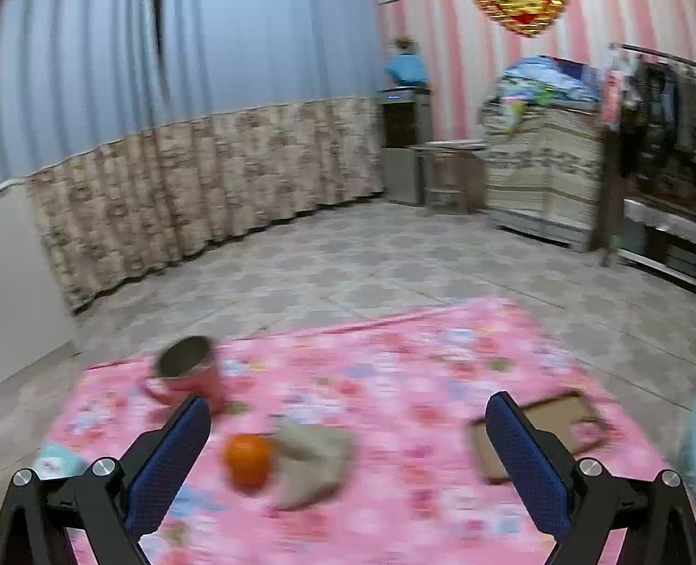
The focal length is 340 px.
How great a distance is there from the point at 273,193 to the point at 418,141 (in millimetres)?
1236

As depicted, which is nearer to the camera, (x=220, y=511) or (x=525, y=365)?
(x=220, y=511)

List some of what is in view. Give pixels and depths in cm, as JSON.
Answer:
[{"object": "pink cloth", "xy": [400, 555], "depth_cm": 18.8}]

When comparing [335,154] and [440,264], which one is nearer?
[440,264]

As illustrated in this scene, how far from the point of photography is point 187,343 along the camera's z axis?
1.170 ft

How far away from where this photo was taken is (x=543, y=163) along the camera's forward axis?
5.529 feet

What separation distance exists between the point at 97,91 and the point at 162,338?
1.59 metres

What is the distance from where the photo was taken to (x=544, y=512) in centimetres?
5.8

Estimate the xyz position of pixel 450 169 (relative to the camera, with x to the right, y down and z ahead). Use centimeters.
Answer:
(82.5, -92.1, 255.1)

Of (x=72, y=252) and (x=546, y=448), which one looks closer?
(x=546, y=448)

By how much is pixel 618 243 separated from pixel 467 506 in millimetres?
2148

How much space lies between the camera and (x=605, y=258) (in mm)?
1588

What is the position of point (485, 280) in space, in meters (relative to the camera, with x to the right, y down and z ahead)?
(0.655, -0.018, 1.523)

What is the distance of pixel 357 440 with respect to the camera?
297mm

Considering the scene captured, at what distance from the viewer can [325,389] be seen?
0.36 metres

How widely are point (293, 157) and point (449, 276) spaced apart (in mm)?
1603

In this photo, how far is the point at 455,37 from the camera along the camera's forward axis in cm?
210.4

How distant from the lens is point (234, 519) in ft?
0.73
